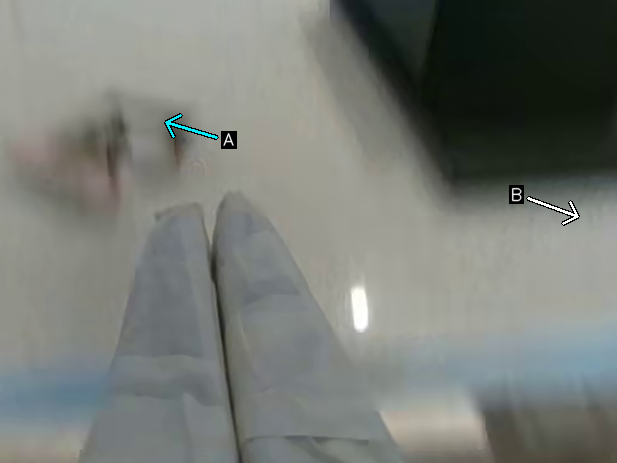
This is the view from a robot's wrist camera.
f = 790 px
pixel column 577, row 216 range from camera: 416mm.
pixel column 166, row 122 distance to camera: 447mm.
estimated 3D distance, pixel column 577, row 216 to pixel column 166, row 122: 217mm.
